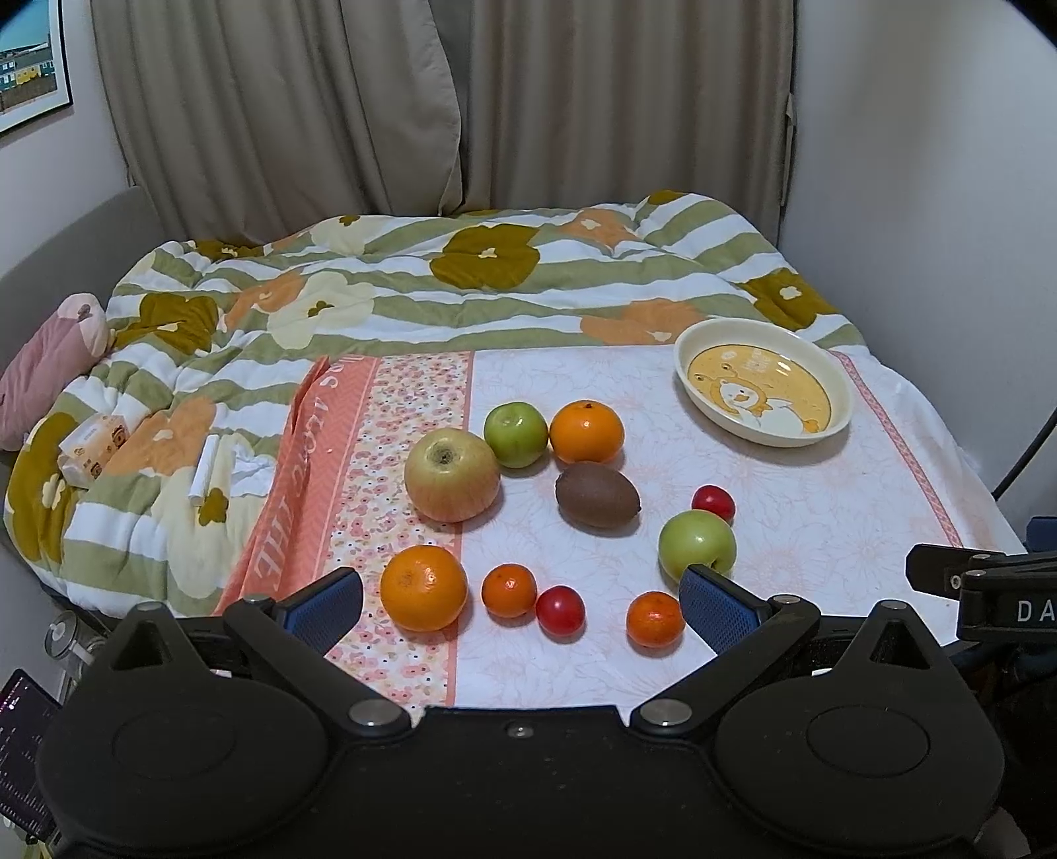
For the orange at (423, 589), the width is 5.7 cm.
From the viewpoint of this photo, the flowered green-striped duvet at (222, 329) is 97.2 cm away.
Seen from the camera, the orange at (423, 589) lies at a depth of 29.6 cm.
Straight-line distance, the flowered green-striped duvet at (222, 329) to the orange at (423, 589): 100.6 cm.
